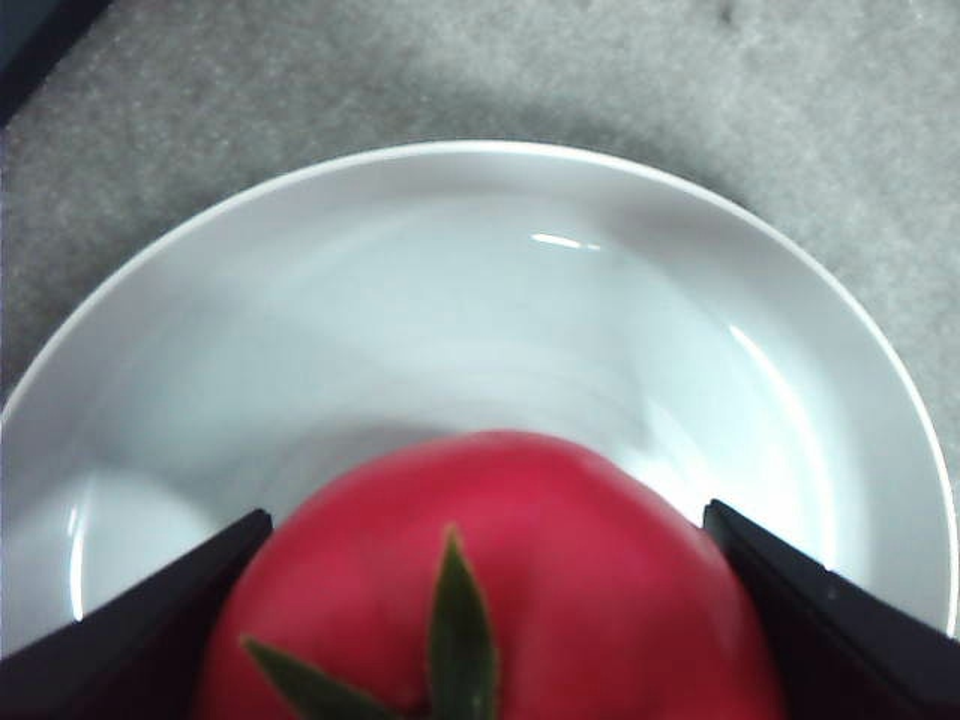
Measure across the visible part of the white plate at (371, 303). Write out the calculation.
Real span ≈ 15.3 cm
Opposite edges: (11, 401), (911, 382)
Span in the image = √((911 − 11)² + (401 − 382)²) = 900 px
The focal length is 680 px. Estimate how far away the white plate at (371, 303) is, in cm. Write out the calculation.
Distance = focal length × real span ÷ span in the image = 680 × 15.3 ÷ 900 = 11.6 cm
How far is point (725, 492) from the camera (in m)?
0.140
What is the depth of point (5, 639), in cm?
12.7
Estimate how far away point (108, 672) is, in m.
0.076
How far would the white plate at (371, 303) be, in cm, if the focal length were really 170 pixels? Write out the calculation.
Distance = focal length × real span ÷ span in the image = 170 × 15.3 ÷ 900 = 2.9 cm
